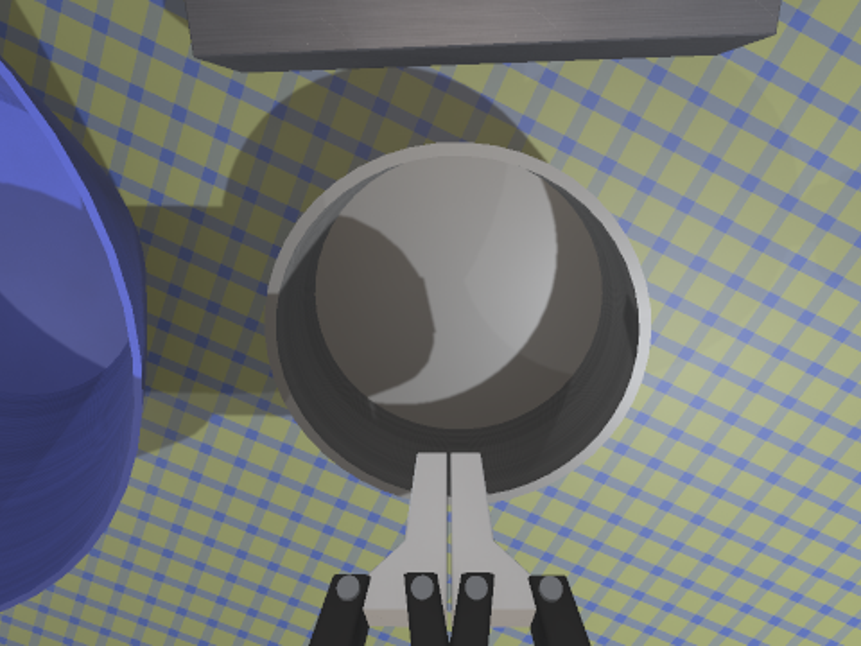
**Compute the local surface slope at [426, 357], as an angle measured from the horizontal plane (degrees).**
0

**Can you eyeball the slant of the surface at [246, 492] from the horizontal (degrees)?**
0

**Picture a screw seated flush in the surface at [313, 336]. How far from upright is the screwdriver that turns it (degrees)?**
89

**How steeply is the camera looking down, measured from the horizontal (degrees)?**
71

